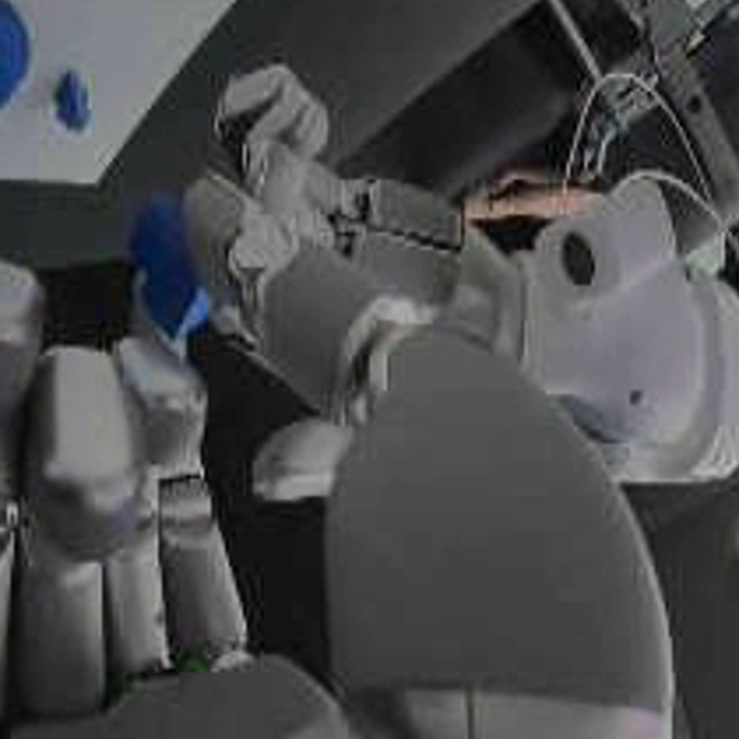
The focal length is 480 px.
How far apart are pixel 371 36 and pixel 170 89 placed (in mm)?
212

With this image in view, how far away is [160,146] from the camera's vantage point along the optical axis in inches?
13.48

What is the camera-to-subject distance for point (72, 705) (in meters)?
0.069

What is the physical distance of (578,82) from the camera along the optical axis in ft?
3.958

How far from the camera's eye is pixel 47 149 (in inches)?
9.45

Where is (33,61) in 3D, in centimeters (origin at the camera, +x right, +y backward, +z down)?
(-16.2, -17.9, -13.0)

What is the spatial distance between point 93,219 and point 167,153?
0.086m

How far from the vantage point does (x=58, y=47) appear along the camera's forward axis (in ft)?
0.608

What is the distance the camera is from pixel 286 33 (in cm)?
32.7

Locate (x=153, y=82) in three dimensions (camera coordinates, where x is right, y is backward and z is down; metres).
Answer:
(-0.134, -0.267, -0.154)

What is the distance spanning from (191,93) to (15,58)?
169 millimetres

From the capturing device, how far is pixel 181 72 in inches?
11.09

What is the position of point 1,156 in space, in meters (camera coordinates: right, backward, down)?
(-0.210, -0.212, -0.106)

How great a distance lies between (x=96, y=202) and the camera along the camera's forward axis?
1.135 ft

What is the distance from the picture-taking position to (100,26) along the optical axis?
19.6cm
